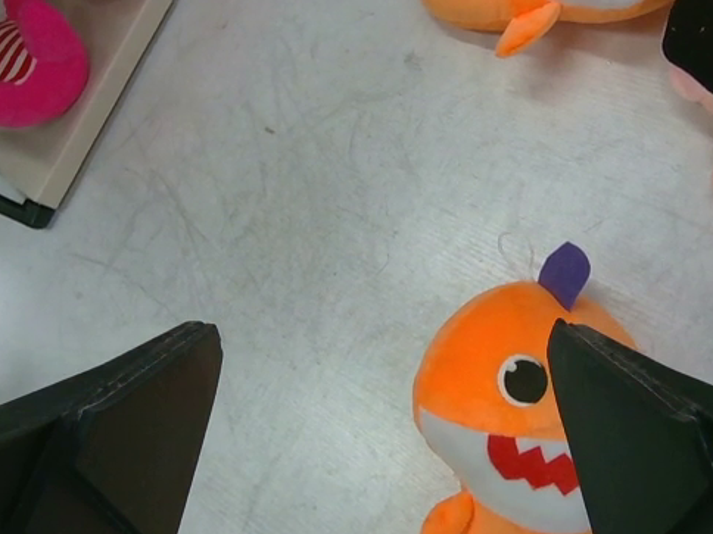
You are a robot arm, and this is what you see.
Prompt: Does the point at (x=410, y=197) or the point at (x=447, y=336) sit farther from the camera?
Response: the point at (x=410, y=197)

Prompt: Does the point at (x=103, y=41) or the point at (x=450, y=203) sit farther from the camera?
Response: the point at (x=103, y=41)

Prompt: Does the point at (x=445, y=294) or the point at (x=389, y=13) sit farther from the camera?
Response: the point at (x=389, y=13)

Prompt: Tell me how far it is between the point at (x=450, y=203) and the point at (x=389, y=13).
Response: approximately 16.8 cm

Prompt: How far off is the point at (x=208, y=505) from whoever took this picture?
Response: approximately 43.7 cm

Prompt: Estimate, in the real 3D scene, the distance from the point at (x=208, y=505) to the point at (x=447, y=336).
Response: approximately 25.0 cm

